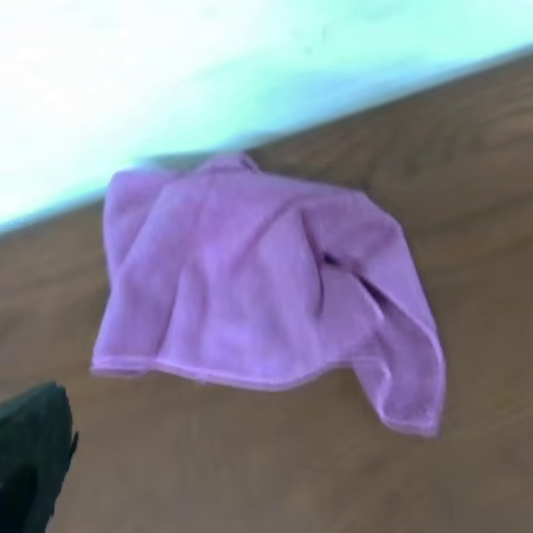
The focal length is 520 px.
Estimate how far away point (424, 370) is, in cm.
30.1
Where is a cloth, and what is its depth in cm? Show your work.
Position in the image: (267, 289)
Edge pixels: (106, 252), (431, 314)
Size in pixels = sqrt((431 - 106)^2 + (314 - 252)^2) = 331 px
True size ≈ 20.9 cm
Depth = focal length * true size / size in pixels = 520 * 20.9 / 331 = 32.8 cm
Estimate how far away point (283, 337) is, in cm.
30.6
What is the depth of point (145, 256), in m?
0.316
